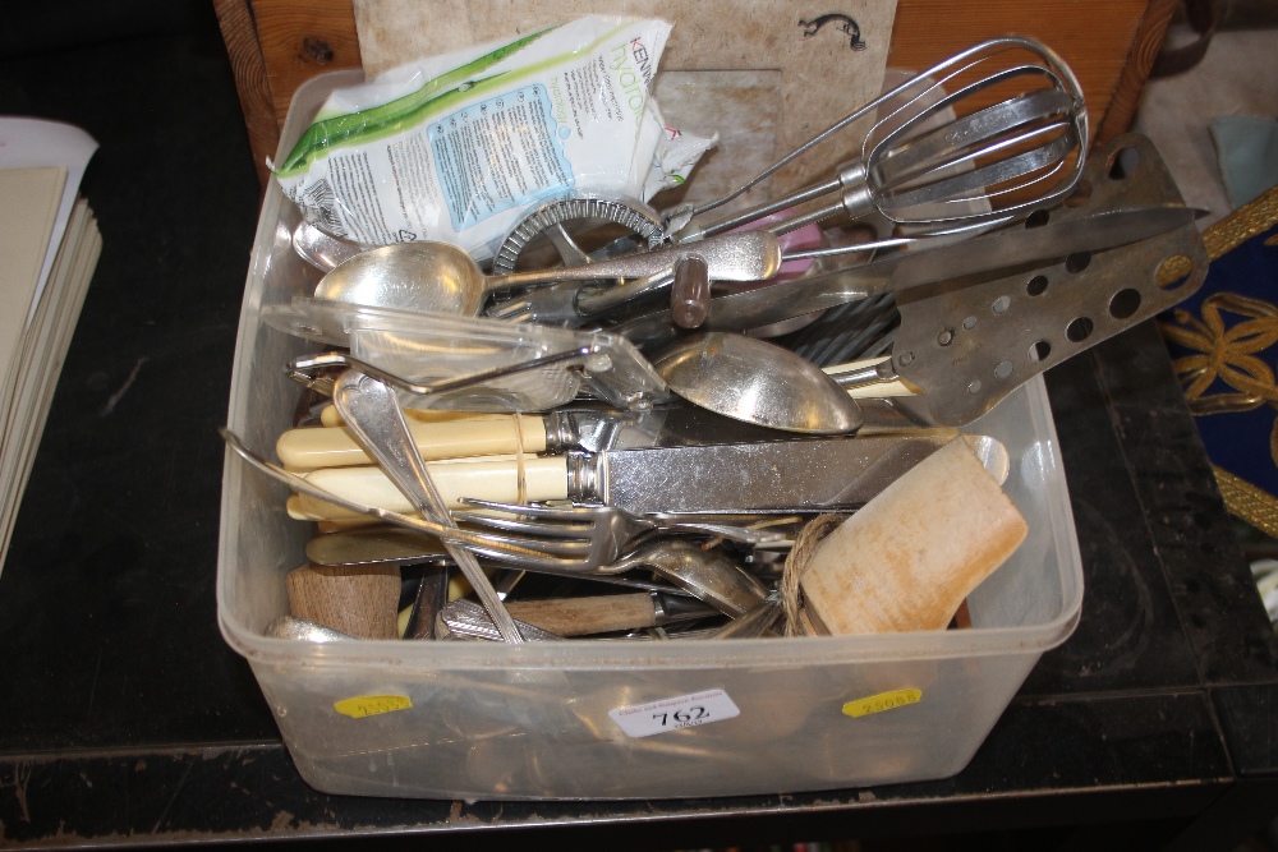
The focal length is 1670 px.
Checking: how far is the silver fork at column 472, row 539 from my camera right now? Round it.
0.53 meters.

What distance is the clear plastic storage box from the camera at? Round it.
0.51 meters.

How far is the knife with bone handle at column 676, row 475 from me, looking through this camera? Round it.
0.54 meters.

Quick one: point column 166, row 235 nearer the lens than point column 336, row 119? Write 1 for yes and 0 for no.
0

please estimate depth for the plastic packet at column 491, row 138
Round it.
0.60 meters.

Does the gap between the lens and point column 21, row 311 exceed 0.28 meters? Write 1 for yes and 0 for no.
1

